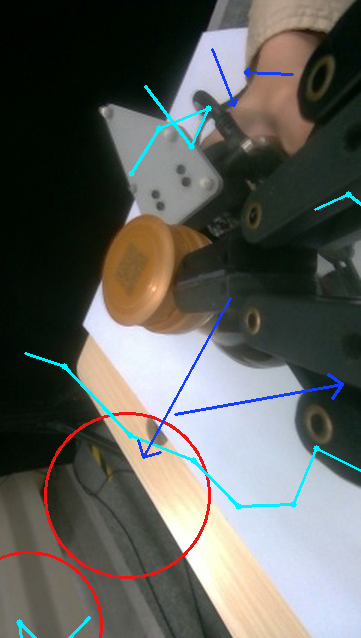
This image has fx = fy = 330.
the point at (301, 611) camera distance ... 283 millimeters
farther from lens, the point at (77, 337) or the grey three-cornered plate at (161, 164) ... the point at (77, 337)
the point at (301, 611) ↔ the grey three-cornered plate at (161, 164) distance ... 372 millimeters
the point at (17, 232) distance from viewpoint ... 905 millimeters
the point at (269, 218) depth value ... 67 millimeters
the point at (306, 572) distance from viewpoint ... 285 millimeters
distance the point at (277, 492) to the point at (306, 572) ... 65 millimeters
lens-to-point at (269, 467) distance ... 321 millimeters
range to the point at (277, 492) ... 312 millimeters
